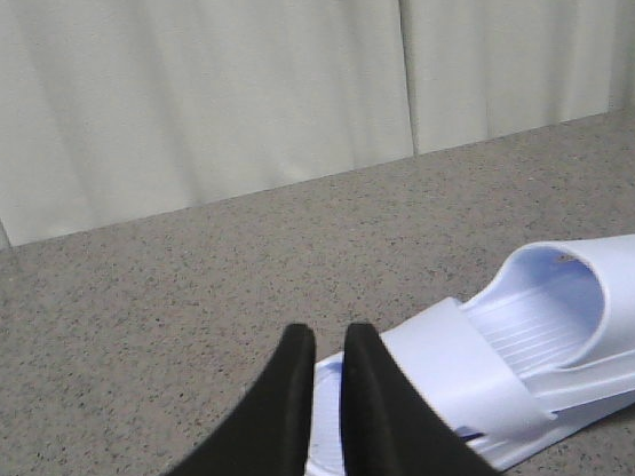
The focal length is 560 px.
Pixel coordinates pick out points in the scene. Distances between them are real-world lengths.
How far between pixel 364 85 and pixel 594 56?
0.946 ft

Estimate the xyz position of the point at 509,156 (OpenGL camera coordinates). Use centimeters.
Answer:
(21.4, 9.1, -62.0)

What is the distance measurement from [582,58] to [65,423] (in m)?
0.636

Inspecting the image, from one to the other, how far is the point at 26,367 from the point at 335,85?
0.375m

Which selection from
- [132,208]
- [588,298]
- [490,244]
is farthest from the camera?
[132,208]

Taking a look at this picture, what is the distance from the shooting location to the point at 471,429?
288 mm

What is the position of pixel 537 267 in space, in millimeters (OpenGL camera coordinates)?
(140, -18, -360)

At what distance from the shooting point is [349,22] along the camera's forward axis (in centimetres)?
55.0

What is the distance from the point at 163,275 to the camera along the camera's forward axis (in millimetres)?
504

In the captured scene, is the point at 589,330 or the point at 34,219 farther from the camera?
the point at 34,219

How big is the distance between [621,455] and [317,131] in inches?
15.94

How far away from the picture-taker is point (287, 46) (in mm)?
546

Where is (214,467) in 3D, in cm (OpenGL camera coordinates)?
(-1.2, -2.6, -6.8)

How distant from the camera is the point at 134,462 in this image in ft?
1.133

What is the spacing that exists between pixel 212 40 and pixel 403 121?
8.81 inches

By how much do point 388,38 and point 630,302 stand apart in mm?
382

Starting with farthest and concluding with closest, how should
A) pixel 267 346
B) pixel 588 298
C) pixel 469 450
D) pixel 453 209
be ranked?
pixel 453 209
pixel 267 346
pixel 588 298
pixel 469 450

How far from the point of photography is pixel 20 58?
48.6 cm

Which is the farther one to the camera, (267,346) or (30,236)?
(30,236)

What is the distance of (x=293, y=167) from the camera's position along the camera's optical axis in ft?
2.011

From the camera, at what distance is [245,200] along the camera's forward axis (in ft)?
1.973

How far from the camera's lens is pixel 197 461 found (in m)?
0.069

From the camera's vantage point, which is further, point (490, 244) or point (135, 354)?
point (490, 244)
